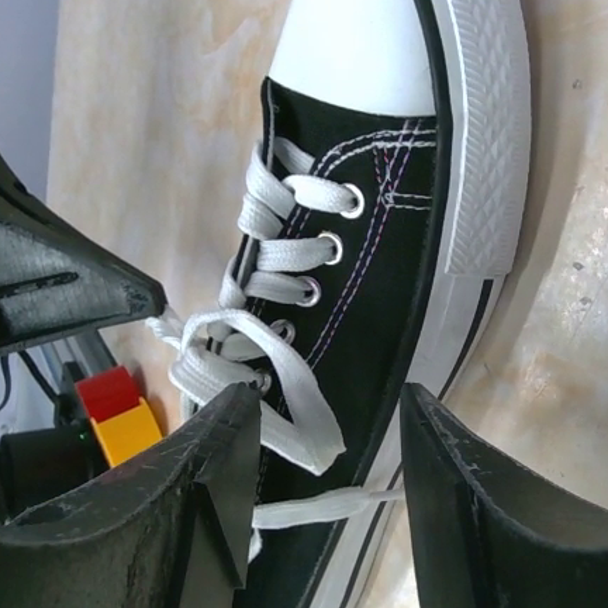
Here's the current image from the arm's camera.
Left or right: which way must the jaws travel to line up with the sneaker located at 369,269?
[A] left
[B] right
[B] right
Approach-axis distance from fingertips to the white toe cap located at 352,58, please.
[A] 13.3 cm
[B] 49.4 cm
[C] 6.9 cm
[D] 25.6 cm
[C] 6.9 cm
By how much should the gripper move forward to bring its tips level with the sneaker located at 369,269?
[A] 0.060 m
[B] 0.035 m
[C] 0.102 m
[B] 0.035 m
